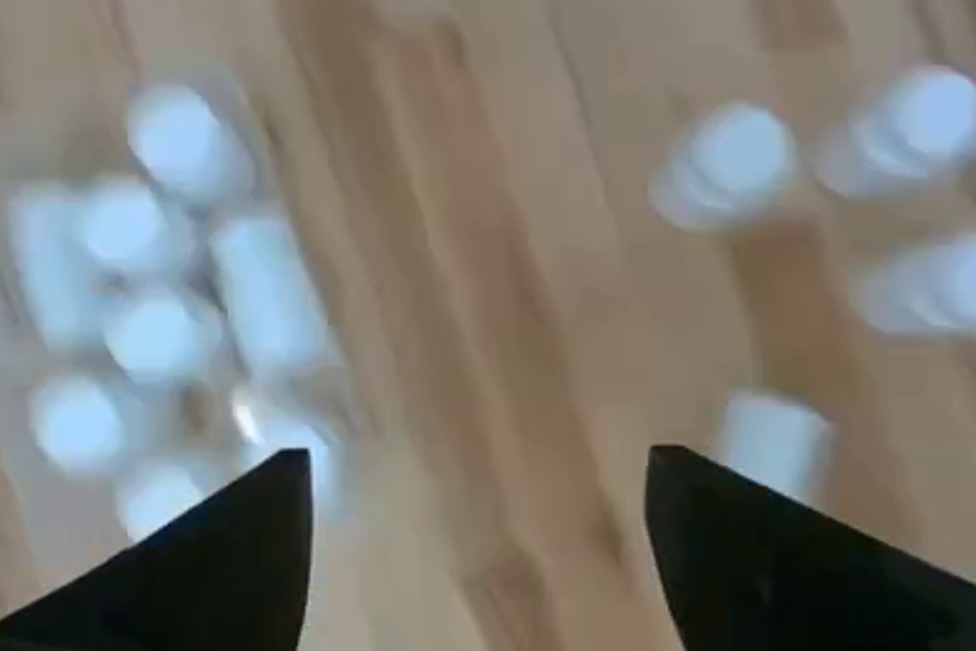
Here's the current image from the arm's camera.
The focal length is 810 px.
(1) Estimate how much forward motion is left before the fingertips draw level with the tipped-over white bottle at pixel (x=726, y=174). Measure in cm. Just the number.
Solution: 22.8
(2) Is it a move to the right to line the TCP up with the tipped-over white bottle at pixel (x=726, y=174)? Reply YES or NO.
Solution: YES
